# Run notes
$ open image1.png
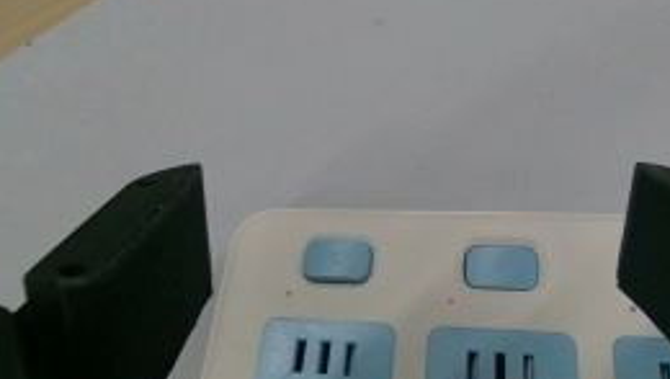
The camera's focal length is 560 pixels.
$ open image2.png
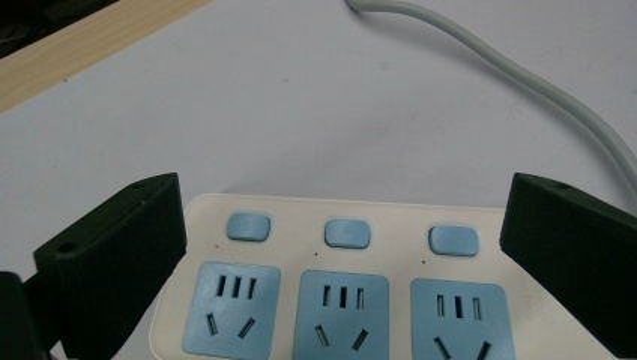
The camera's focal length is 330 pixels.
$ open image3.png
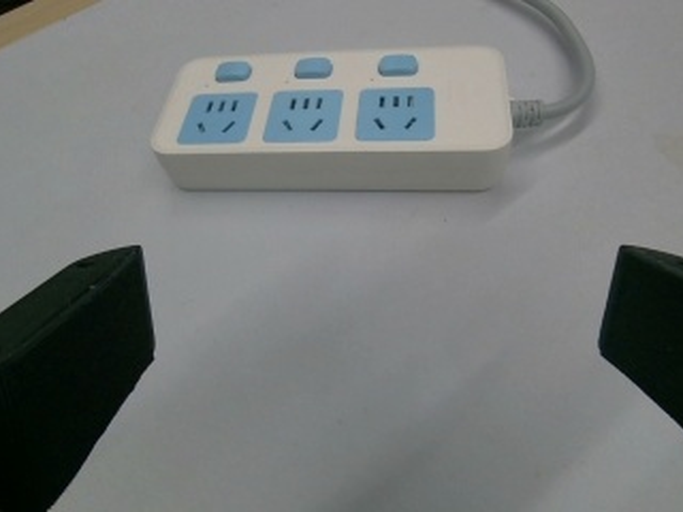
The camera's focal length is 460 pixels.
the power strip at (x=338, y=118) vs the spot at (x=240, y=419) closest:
the spot at (x=240, y=419)
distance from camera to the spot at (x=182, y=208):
23.3cm
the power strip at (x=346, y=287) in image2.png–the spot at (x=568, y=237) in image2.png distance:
7.5cm
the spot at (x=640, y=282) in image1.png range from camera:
9.2cm
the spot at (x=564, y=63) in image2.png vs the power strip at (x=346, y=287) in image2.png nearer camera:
the power strip at (x=346, y=287) in image2.png
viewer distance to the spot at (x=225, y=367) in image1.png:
14.3cm
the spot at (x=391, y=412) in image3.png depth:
17.1cm
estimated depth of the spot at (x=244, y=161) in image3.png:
21.3cm
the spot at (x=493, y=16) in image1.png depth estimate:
21.1cm
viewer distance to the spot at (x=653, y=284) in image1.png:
8.9cm
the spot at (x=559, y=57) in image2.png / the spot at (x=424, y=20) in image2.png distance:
8.8cm
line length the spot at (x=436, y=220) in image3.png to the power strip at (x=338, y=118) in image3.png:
6.5cm
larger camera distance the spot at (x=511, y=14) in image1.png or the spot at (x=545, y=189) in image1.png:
the spot at (x=511, y=14) in image1.png
